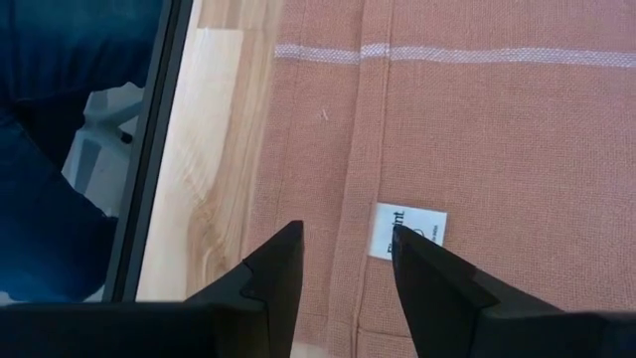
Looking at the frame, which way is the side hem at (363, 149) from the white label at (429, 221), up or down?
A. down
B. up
B. up
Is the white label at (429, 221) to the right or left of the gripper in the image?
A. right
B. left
A. right
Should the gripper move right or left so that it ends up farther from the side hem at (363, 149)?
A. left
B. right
A. left
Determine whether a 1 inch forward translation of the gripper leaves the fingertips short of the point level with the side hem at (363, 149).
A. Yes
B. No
A. Yes
